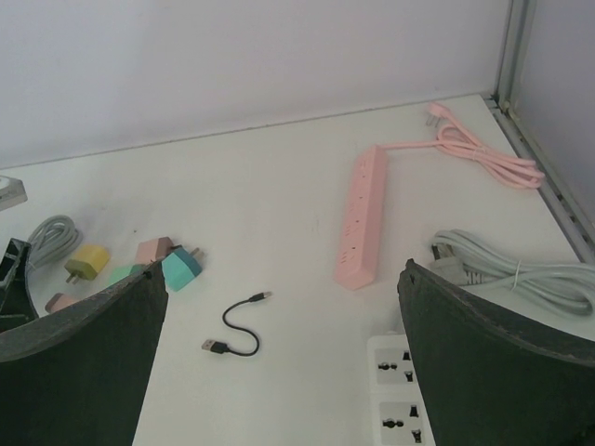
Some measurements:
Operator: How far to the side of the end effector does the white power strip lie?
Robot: Right by 3.7 inches
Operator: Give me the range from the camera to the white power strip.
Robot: 12.9 inches
